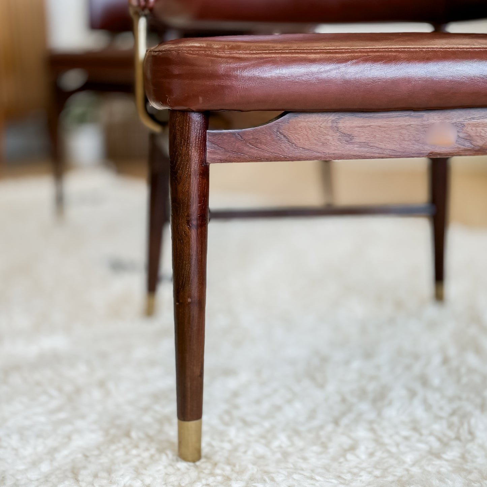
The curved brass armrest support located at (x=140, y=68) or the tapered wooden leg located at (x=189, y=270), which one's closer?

The tapered wooden leg.

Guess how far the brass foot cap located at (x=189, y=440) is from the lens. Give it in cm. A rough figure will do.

89 centimeters.

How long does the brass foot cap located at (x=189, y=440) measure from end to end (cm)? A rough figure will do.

4 centimeters.

